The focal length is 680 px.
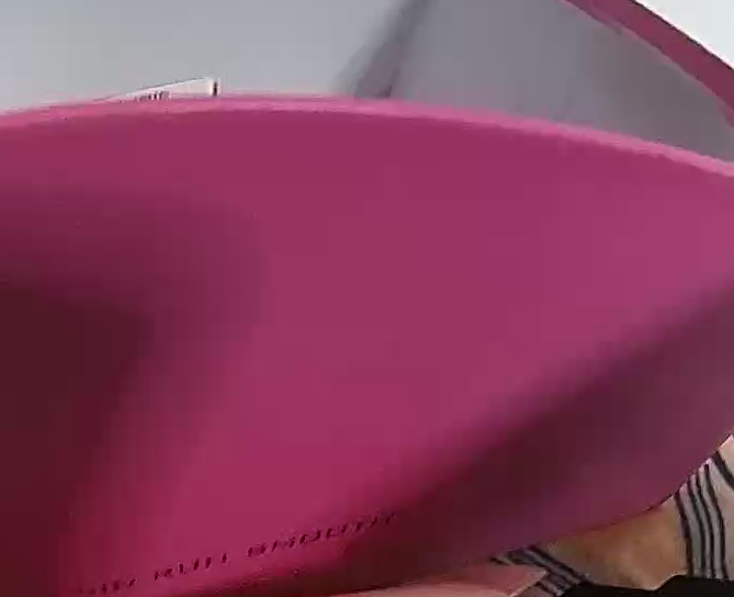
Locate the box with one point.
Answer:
[195,360]

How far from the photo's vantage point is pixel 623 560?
0.154m

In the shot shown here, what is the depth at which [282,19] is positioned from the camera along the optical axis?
274 millimetres

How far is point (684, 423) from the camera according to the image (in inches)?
5.17

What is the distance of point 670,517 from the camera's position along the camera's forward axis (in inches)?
6.65

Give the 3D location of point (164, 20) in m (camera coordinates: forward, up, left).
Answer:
(0.256, 0.119, 0.087)

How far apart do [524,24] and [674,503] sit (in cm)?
16.9

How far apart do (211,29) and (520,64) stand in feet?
0.419

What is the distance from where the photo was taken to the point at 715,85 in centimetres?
14.9

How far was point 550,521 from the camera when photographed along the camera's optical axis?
145 millimetres

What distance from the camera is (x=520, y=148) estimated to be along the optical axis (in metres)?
0.068

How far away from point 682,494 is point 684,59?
127mm

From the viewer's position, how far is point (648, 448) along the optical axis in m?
0.136

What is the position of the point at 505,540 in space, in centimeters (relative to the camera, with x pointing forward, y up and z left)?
(14.2, -5.4, -3.1)

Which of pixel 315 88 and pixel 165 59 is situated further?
pixel 315 88

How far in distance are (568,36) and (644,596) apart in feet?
0.554
